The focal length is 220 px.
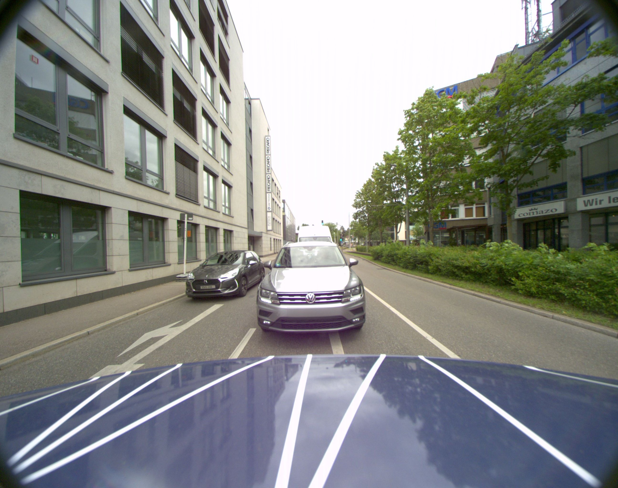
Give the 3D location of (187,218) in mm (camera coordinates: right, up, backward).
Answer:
(-5515, 1253, -9729)

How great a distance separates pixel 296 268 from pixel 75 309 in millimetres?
5814

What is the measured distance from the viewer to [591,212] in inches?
464

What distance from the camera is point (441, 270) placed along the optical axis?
9.14 meters

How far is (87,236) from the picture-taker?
59.6ft

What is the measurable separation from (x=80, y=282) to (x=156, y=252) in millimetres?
3533

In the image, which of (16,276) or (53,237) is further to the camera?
(53,237)

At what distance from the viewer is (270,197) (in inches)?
1212

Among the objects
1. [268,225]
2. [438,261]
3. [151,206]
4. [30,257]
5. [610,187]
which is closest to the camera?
[30,257]

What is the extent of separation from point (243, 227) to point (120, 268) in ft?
42.4

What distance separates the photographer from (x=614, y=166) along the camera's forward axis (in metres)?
11.0

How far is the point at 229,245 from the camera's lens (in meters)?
17.3

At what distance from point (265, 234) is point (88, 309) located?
77.0 ft

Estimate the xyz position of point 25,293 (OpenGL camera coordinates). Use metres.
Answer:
(-6.09, -1.01, -4.64)

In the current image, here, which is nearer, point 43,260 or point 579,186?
point 43,260

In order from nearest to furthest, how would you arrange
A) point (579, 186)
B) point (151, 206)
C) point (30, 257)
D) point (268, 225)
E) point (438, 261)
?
1. point (30, 257)
2. point (151, 206)
3. point (438, 261)
4. point (579, 186)
5. point (268, 225)

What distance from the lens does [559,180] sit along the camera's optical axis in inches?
529

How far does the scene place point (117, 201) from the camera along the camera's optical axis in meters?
6.93

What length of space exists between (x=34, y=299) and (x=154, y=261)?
4013 mm

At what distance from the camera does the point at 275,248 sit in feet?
127

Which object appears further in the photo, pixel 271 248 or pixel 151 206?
pixel 271 248

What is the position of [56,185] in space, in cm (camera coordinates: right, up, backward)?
(-614, 148, -525)

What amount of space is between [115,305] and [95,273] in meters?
1.09
